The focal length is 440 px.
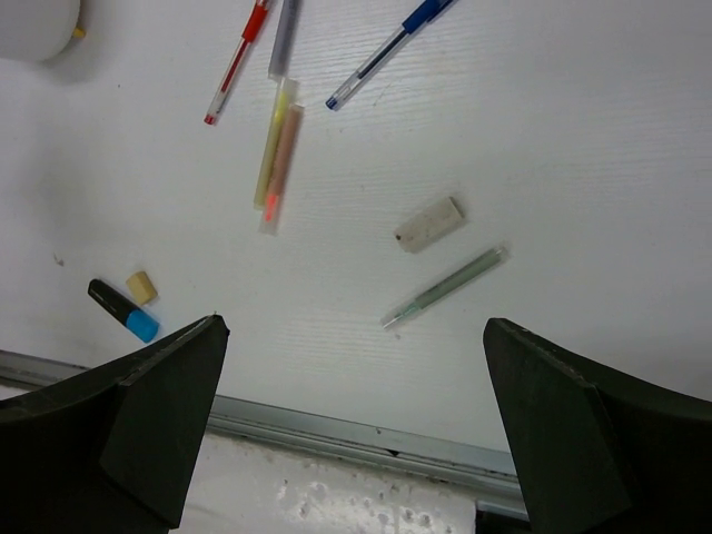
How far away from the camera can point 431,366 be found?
14.79 inches

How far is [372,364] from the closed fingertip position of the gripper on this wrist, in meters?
0.259

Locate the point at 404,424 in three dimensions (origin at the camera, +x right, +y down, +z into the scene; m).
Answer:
(0.047, 0.144, 0.397)

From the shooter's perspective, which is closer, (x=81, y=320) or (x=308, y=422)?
(x=308, y=422)

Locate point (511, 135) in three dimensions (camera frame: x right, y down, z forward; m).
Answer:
(0.115, -0.094, 0.315)

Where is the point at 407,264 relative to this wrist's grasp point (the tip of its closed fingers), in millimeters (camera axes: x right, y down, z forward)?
(46, -22, 217)

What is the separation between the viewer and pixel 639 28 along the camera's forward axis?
274mm

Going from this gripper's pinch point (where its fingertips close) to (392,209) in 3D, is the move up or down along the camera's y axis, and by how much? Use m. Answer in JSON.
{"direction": "up", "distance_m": 0.066}

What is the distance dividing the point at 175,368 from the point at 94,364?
21.28 inches

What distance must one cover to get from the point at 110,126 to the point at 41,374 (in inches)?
15.10

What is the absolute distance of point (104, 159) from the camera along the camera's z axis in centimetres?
47.9

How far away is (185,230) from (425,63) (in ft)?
0.933

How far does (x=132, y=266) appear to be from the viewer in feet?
1.620

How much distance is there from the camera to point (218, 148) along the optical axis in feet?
1.367

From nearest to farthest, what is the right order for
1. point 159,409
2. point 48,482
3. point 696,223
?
point 48,482 < point 159,409 < point 696,223

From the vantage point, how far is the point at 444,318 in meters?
0.362

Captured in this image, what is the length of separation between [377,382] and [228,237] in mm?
200

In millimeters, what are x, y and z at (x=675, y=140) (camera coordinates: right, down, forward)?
(208, -80, 278)

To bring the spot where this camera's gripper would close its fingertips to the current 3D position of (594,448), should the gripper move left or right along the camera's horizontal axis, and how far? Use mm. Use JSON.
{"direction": "right", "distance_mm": 44}

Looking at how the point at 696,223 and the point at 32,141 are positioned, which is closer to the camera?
the point at 696,223

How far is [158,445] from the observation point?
0.101 meters

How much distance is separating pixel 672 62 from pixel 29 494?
361 millimetres

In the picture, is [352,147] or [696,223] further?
[352,147]

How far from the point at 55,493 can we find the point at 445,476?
39.8 centimetres

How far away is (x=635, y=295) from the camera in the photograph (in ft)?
0.998

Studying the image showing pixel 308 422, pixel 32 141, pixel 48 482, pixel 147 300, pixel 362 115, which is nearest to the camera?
pixel 48 482

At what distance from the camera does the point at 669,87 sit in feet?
0.899
